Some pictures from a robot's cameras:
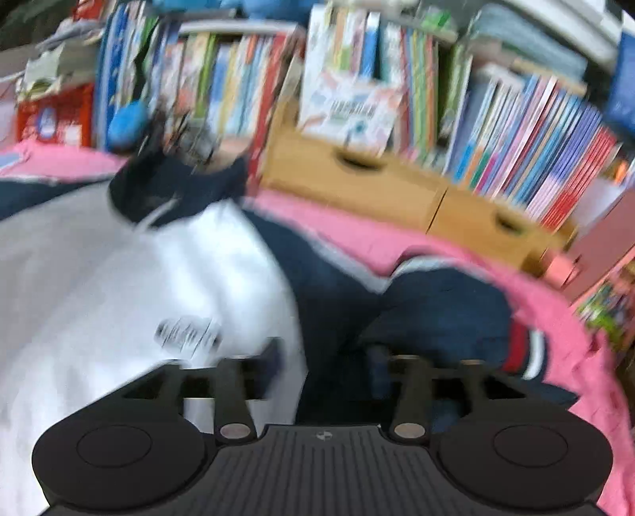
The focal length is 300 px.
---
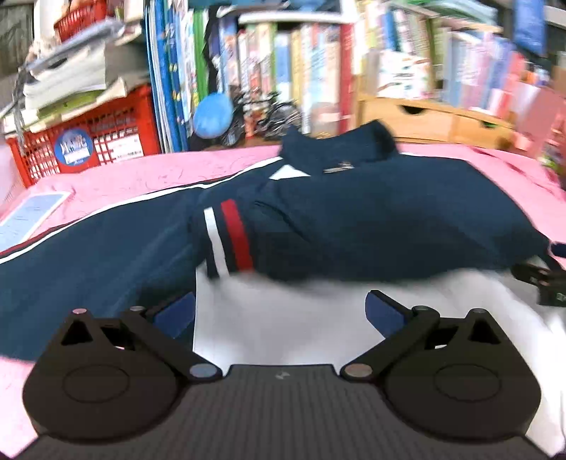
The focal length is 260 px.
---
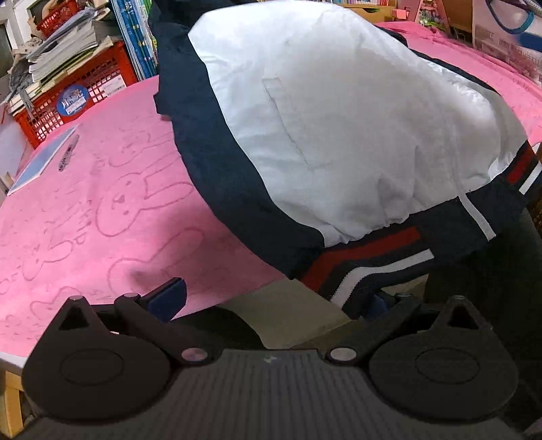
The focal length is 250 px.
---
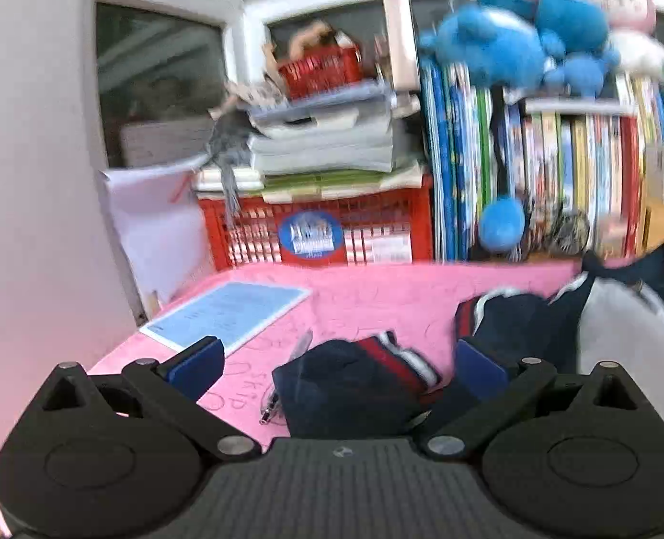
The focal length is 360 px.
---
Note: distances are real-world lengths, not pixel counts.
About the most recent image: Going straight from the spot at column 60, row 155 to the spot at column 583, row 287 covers 606 mm.
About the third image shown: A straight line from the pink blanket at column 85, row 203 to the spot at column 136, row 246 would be 106 mm long.
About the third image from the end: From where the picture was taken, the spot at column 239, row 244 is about 208 mm away.
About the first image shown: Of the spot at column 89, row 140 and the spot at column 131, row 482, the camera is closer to the spot at column 131, row 482.
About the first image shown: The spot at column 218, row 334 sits 151 mm from the camera.
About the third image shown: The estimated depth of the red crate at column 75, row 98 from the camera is 439 mm.
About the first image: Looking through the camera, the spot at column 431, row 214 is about 380 mm away.
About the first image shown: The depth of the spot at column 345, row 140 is 356 mm.
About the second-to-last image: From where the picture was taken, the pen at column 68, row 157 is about 302 mm away.
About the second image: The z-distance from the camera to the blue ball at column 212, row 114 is 373 mm.
